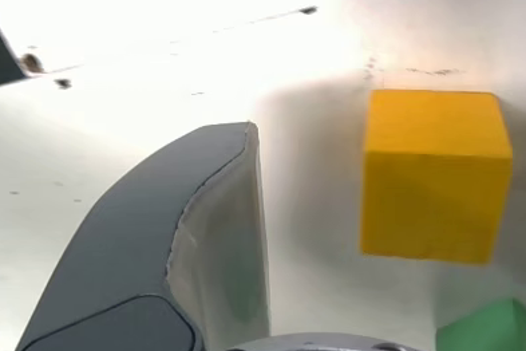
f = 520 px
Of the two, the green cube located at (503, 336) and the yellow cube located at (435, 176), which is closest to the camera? I'd say the yellow cube.
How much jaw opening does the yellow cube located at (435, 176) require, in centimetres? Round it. Somewhere near 4 centimetres.
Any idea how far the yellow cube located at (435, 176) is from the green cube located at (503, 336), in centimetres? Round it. Looks like 11 centimetres.
